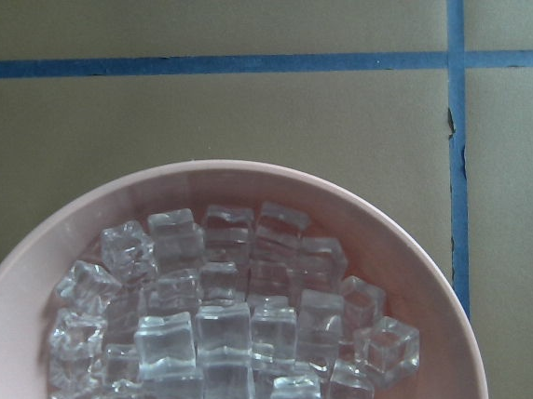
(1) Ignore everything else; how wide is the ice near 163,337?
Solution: 27 millimetres
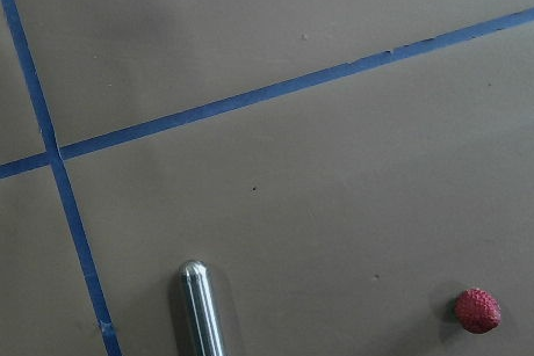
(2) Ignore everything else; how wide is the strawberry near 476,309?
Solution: 30 millimetres
